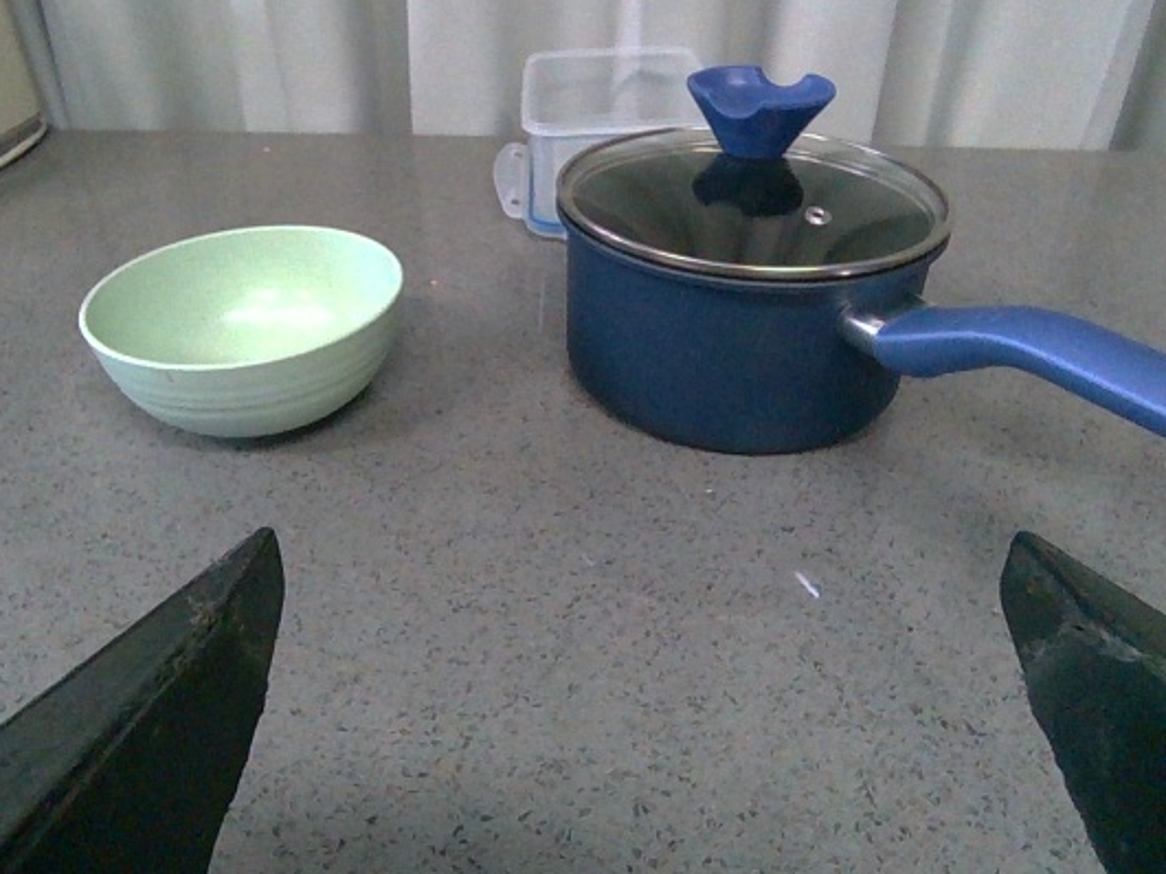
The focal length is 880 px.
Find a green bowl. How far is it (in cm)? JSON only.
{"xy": [242, 326], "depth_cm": 43.3}
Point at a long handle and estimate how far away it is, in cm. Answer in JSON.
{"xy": [1072, 372], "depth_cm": 25.9}
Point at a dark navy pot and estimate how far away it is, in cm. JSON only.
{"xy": [756, 290], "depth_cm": 32.0}
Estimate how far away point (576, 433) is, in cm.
38.3
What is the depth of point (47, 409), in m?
0.400
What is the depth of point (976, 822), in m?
0.231
